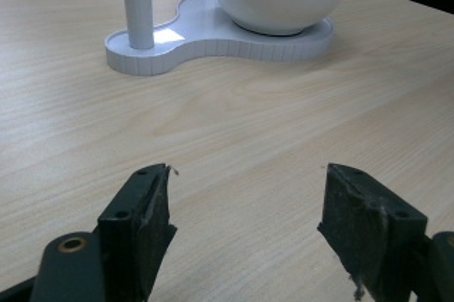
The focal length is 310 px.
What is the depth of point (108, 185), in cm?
15.3
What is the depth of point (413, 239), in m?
0.07
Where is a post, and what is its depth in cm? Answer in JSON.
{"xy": [137, 21], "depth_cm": 22.6}
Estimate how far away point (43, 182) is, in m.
0.15
